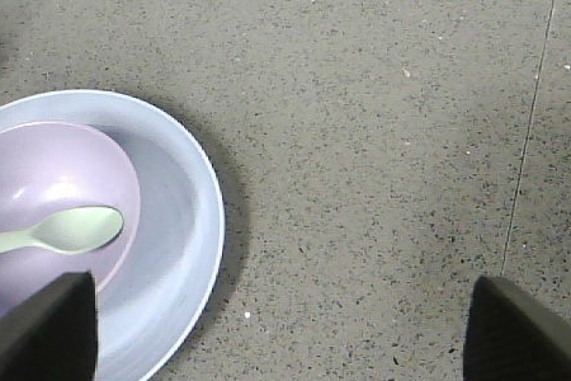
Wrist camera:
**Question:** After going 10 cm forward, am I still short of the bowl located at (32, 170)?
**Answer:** yes

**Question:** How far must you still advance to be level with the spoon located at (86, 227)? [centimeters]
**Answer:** 26.4 cm

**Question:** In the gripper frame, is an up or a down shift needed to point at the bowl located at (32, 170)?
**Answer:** down

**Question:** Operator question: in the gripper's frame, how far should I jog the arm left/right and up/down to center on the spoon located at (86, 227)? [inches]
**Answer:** left 5.0 in and down 4.5 in

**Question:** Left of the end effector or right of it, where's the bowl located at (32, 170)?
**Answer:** left

